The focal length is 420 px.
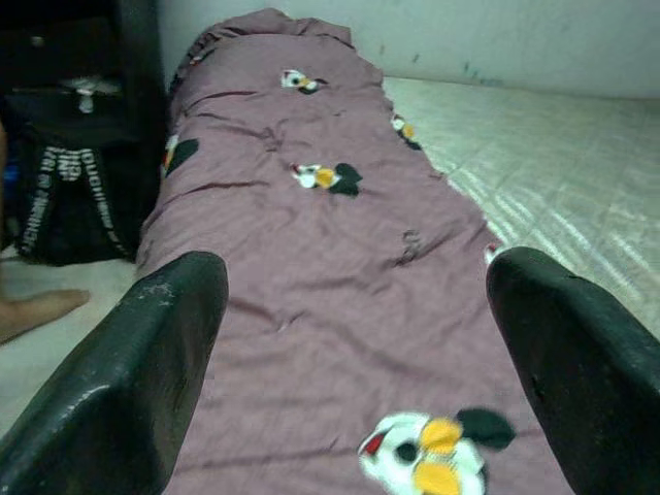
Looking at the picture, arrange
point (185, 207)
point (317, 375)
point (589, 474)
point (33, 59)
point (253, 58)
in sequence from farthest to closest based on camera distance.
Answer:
point (253, 58), point (33, 59), point (185, 207), point (317, 375), point (589, 474)

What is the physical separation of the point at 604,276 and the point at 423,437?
43.8 cm

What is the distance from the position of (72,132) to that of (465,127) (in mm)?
911

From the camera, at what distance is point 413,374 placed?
40.0 cm

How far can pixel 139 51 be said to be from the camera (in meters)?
0.971

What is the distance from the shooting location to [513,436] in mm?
353

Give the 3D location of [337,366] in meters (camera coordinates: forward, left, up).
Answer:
(0.399, -0.006, -0.113)

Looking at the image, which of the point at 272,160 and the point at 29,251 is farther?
the point at 29,251

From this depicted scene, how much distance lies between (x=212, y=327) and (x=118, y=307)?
29 millimetres

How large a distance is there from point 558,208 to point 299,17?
90.0 centimetres

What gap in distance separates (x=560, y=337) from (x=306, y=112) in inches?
34.98

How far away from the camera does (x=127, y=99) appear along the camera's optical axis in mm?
938

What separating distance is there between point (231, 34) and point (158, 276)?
1.219 meters

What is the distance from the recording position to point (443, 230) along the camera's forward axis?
60.7cm

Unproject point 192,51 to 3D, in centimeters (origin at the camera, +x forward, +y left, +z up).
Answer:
(115.2, 38.4, 54.2)

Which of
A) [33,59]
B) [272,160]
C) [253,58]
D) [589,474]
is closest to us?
[589,474]

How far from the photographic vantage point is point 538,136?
42.37 inches

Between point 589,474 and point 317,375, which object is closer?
point 589,474

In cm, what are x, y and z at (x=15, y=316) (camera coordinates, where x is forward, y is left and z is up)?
(81.9, 61.7, -13.4)

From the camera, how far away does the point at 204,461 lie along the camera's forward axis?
12.86 inches

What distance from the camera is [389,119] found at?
0.909 meters

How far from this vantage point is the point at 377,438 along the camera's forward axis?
1.128 ft
